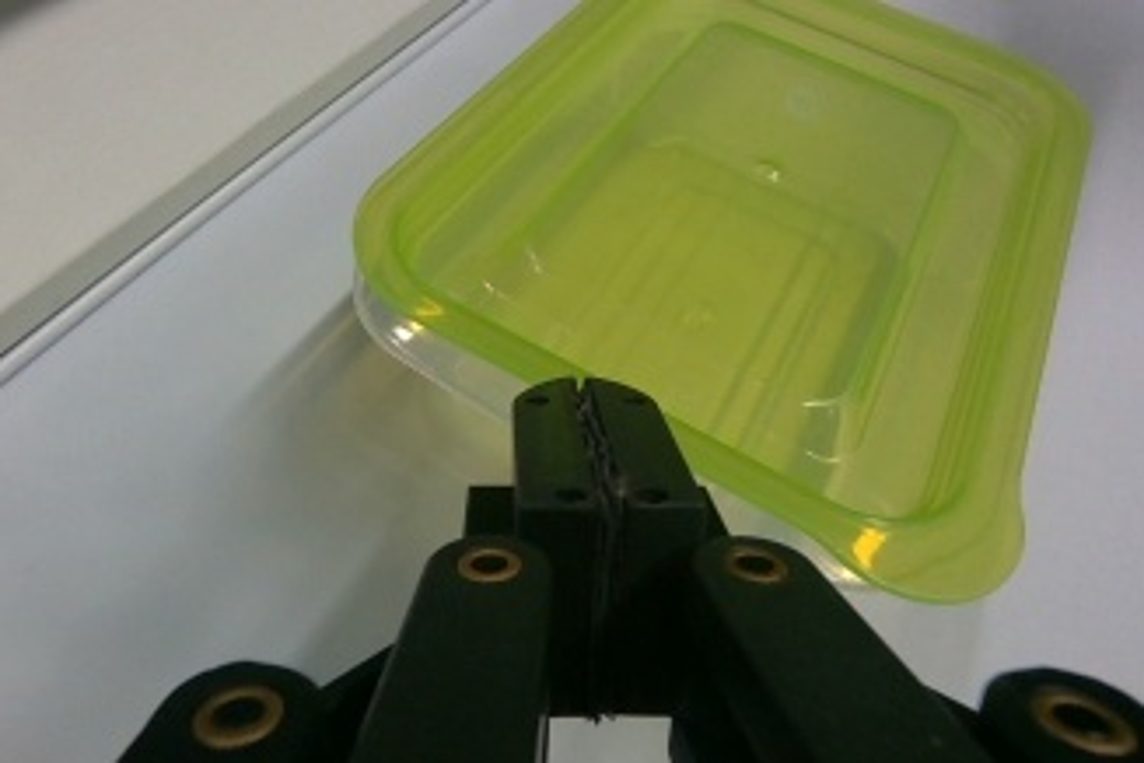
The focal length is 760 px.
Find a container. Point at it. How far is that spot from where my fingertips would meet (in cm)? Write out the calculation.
Where the fingertips would meet: at (572, 471), depth: about 11.4 cm
Container: at (736, 211), depth: about 21.1 cm
Ahead = object depth - fingertip depth = 21.1 - 11.4 = 9.7 cm
Right of the fingertips: about 5.4 cm
Down from the fingertips: about -6.5 cm
Total distance = sqrt(ahead^2 + right^2 + down^2) = sqrt(9.7^2 + 5.4^2 + (-6.5)^2) = 12.9 cm
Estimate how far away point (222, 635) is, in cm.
13.5
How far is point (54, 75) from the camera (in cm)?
19.2
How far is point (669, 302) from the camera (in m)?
0.19
